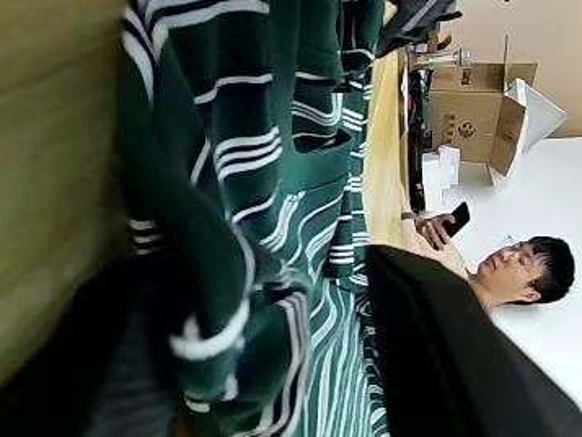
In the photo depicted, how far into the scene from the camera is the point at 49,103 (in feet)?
0.23

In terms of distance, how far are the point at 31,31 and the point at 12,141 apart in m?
0.02

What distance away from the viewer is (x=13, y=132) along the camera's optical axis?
6.6 cm

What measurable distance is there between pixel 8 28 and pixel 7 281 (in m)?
0.03

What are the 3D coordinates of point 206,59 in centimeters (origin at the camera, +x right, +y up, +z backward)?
(-1.5, 2.9, -8.9)

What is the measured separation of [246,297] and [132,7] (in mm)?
53

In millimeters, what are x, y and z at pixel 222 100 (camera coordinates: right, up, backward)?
(-13, 22, -93)

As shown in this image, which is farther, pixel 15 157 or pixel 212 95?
pixel 212 95

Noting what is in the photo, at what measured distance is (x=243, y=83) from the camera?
0.09 m

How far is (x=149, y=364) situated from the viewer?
0.07m

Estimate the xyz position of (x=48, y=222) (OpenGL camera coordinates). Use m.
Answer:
(-0.035, -0.001, -0.071)

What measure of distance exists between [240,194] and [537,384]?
0.200ft

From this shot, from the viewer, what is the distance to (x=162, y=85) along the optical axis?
83 millimetres

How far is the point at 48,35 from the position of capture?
71mm

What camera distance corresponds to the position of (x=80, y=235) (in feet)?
0.25

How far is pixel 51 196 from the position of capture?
72 mm

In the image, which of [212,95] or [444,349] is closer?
[444,349]

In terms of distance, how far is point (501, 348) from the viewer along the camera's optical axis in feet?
0.22

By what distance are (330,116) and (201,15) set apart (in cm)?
9.0

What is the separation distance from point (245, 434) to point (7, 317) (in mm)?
52
